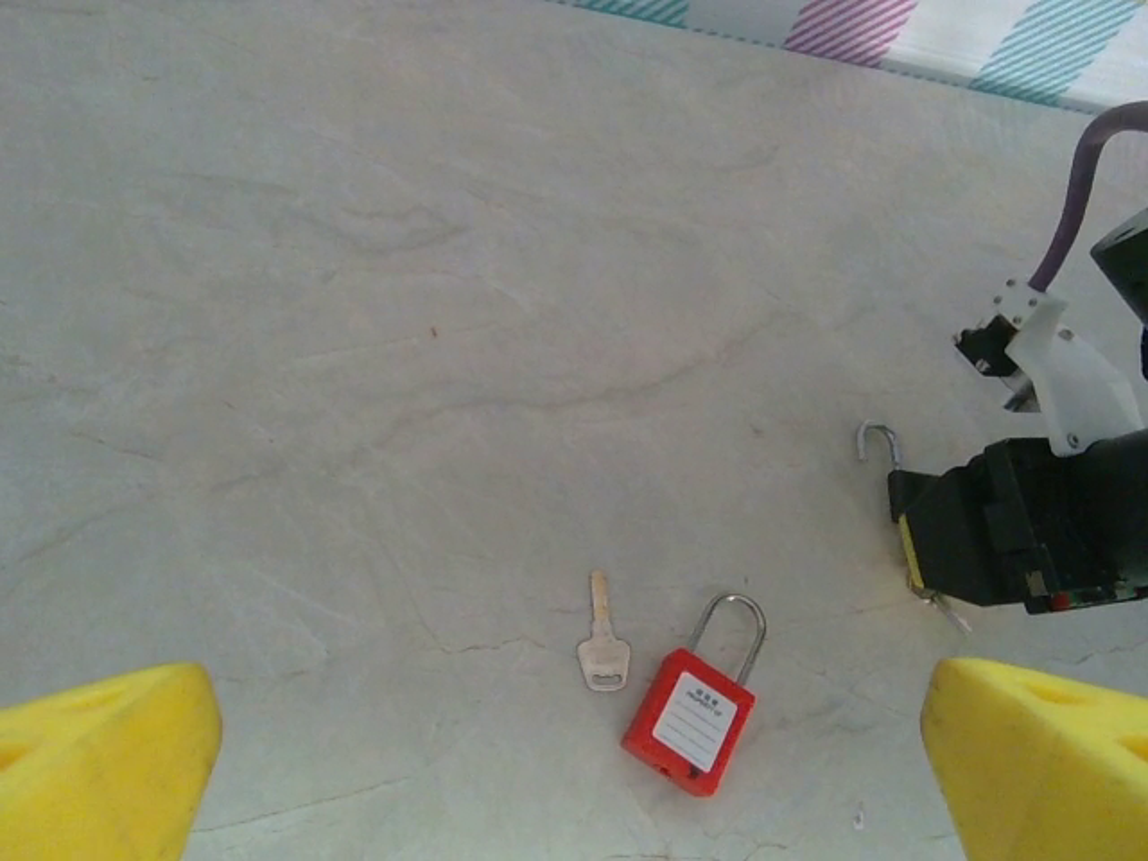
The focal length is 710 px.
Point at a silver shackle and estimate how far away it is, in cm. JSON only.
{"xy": [730, 596], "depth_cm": 33.1}
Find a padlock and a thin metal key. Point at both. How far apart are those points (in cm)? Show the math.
Padlock: pixel (687, 725), depth ≈ 28.5 cm
Thin metal key: pixel (603, 655), depth ≈ 31.0 cm
Difference in the image plane ≈ 3.9 cm
Depth difference = 31.0 − 28.5 = 2.5 cm
Total distance = √(difference in the image plane² + depth difference²) = √(3.9² + 2.5²) = 4.6 cm
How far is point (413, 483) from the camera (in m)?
0.330
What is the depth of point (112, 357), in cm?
32.8
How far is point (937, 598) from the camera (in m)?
0.356
